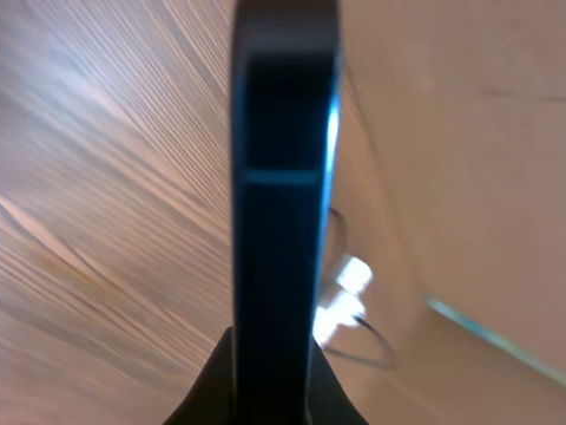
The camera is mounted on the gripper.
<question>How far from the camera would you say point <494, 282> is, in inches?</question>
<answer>27.0</answer>
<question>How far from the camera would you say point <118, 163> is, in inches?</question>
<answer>13.8</answer>
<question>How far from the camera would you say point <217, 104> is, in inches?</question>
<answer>15.7</answer>
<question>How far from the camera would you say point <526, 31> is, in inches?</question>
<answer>12.4</answer>
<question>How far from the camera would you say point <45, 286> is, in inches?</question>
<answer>13.5</answer>
